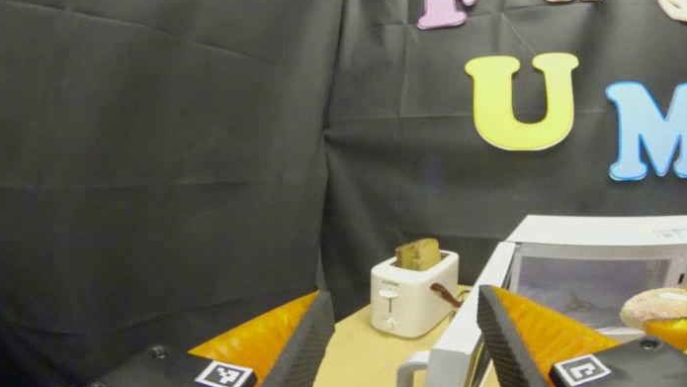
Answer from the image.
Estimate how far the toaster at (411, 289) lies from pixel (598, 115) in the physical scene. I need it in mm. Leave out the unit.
737
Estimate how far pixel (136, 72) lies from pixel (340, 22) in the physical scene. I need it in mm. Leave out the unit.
875
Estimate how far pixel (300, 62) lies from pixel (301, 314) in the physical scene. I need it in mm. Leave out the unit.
1046
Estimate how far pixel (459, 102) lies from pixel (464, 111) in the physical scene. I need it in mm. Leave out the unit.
38
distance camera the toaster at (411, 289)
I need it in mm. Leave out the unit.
581
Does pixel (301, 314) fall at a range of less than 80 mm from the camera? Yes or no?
no
